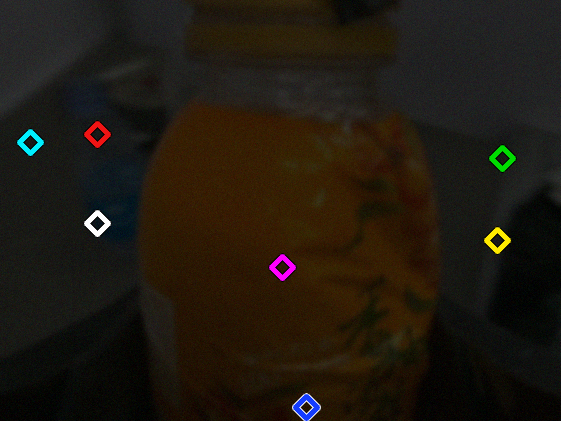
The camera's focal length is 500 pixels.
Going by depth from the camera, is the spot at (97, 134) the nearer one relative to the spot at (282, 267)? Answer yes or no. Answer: No.
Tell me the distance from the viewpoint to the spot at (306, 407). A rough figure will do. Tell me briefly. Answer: Somewhere near 8 centimetres.
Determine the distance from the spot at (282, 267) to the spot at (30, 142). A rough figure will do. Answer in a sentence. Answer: They're about 73 centimetres apart.
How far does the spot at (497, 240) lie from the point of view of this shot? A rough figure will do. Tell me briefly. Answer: Somewhere near 59 centimetres.
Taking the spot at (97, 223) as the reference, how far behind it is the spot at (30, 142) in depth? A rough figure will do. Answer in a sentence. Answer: It's 20 centimetres deeper.
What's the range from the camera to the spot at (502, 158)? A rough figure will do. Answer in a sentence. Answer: I'd say 70 centimetres.
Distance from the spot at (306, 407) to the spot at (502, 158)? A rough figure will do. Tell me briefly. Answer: roughly 70 centimetres
